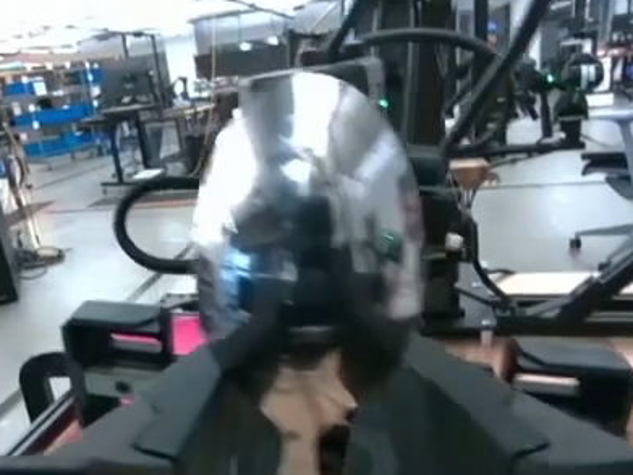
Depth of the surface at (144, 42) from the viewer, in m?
5.51 m
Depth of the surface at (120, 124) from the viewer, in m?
5.90 m
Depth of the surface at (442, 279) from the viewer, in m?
0.62 m
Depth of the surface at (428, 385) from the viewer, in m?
0.08 m
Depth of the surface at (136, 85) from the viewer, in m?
5.59 m
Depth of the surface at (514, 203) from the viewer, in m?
3.95 m
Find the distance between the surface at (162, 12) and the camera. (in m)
5.33 m
